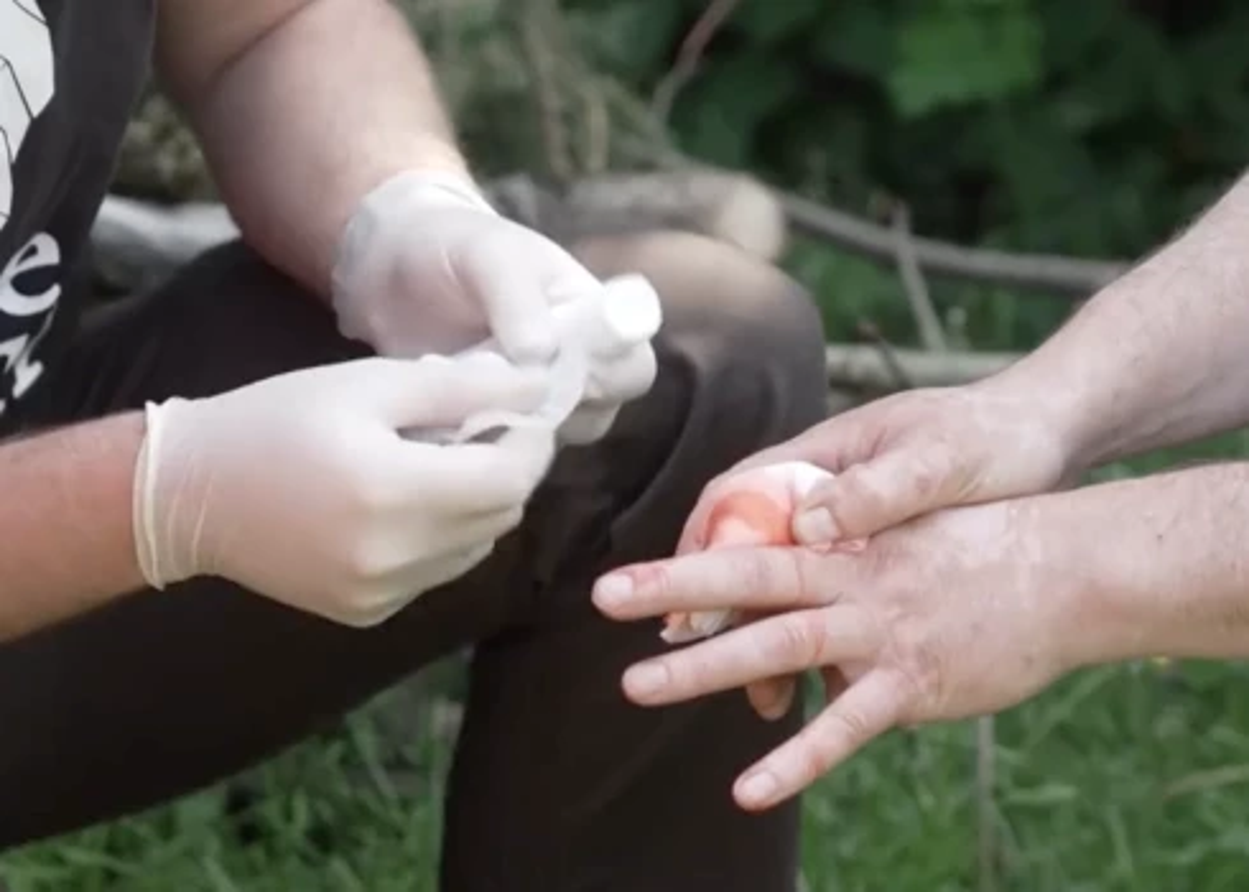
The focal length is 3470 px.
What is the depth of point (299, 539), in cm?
137.1
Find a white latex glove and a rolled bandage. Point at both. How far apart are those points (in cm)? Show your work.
White latex glove: at (340, 482), depth ~ 135.5 cm
Rolled bandage: at (574, 355), depth ~ 142.9 cm
Offset in the image plane ~ 10.4 cm
Depth offset = 142.9 - 135.5 = 7.4 cm
Distance = sqrt(offset in the image plane**2 + depth offset**2) = sqrt(10.4**2 + 7.4**2) = 12.8 cm
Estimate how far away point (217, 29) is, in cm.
161.8
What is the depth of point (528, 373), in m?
1.414
